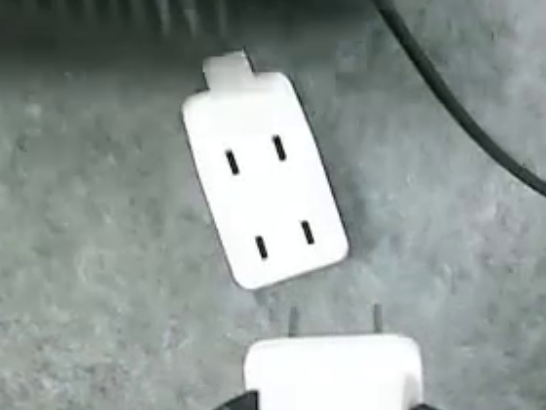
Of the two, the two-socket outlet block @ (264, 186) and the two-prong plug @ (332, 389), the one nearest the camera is the two-prong plug.
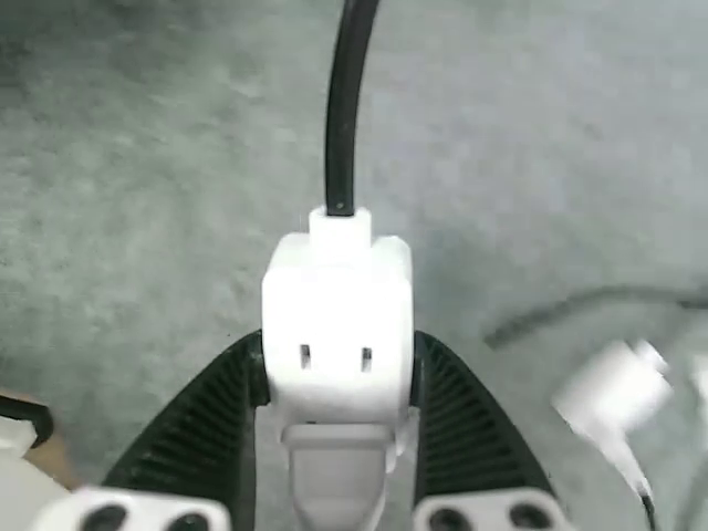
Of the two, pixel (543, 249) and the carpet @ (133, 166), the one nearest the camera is the carpet @ (133, 166).
